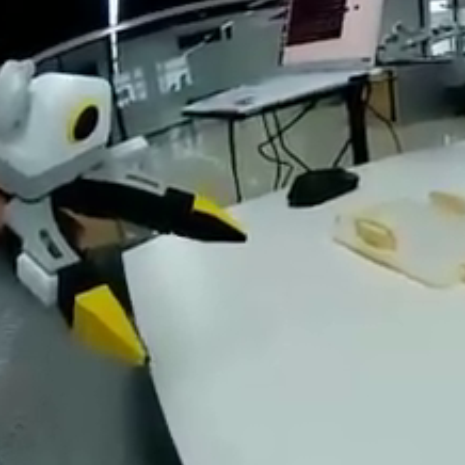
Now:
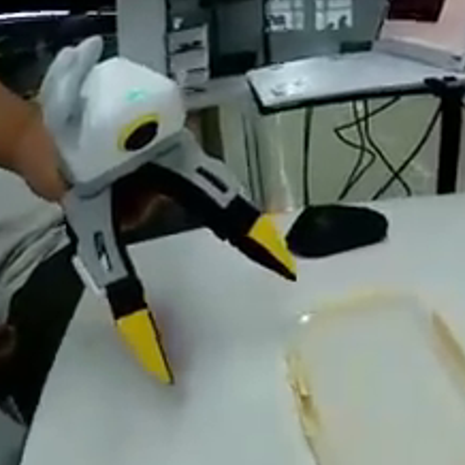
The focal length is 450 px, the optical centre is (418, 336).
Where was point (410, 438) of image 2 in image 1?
[448, 252]
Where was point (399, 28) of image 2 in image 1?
[303, 51]
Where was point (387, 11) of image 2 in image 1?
[285, 41]
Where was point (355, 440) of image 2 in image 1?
[416, 261]
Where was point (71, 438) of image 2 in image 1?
[196, 331]
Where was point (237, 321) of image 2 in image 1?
[287, 242]
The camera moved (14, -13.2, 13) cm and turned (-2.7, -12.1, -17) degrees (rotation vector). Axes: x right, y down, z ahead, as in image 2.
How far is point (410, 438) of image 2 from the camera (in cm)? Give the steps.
In image 1: (448, 252)
Lens distortion: small
With the camera's turn undone = (448, 252) rotated by (2.7, 12.1, 17) degrees = (574, 254)
Shift in y = 254 - 438 = -184 px
Pixels from centre = 254 - 336 = -82 px
Depth = (focal length * move down - pixels from centre * move ahead) / shift = (450 * (-13.2) - (-82) * 13) / (-184) = (-5940 - (-1066)) / (-184) = -4874 / (-184) = 26.5 cm
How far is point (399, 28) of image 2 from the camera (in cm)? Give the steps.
In image 1: (303, 51)
Lens distortion: too large to triangulate
Depth by eye ≈ 60.0 cm
